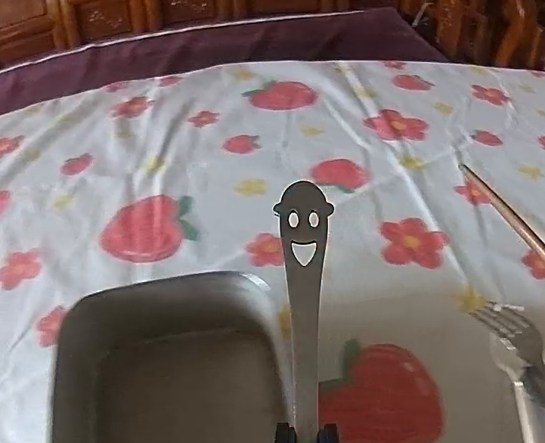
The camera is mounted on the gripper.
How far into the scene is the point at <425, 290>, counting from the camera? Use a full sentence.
In camera coordinates, the point at <425, 290> has a depth of 31.2 cm.
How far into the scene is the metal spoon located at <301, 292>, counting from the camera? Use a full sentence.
In camera coordinates, the metal spoon located at <301, 292> has a depth of 14.9 cm.
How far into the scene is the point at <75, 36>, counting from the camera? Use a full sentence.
In camera coordinates, the point at <75, 36> has a depth of 110.5 cm.
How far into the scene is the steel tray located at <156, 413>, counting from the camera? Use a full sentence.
In camera coordinates, the steel tray located at <156, 413> has a depth of 24.9 cm.
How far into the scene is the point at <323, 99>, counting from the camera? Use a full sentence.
In camera coordinates, the point at <323, 99> has a depth of 52.5 cm.
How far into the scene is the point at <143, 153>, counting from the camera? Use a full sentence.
In camera coordinates, the point at <143, 153> has a depth of 45.5 cm.
